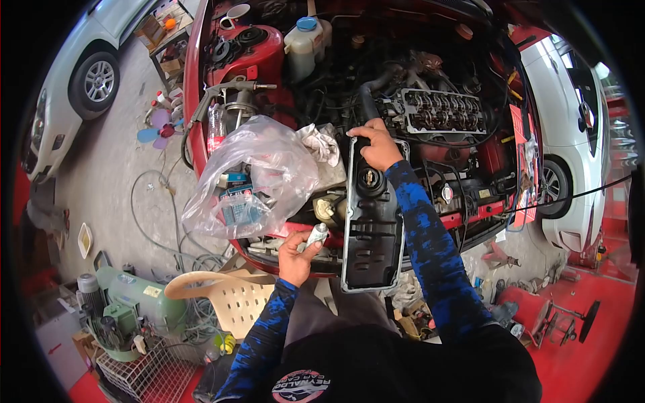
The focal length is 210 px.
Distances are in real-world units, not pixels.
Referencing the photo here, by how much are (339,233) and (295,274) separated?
19.6cm

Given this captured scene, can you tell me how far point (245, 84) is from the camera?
413 mm

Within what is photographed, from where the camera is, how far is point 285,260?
409 mm

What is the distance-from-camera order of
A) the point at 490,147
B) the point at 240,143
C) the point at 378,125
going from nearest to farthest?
the point at 240,143 → the point at 378,125 → the point at 490,147

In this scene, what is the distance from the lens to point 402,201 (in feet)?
1.27

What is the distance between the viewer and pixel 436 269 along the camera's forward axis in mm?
327

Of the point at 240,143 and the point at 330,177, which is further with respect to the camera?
the point at 330,177

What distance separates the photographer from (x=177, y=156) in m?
1.19

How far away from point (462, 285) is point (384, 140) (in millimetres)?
304

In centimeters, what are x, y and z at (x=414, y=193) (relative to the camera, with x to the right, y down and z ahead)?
(16.0, -4.1, 36.3)

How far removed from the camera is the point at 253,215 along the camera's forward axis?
43.7cm

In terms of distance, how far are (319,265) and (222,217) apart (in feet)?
0.96

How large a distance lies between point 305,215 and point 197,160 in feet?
1.24

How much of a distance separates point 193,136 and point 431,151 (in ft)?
2.53

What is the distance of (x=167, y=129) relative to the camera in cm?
66.4

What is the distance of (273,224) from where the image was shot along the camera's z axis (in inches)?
17.24

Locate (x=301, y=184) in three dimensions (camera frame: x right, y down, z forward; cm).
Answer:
(-5.8, -6.6, 43.4)

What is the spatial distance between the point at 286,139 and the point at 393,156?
24.1 cm

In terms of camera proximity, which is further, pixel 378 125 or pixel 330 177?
pixel 330 177

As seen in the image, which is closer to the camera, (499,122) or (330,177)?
(330,177)

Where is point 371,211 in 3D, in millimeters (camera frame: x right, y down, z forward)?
(110, -11, 530)

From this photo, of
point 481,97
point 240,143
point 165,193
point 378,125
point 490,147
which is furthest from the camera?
point 165,193

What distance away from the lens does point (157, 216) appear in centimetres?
113.8
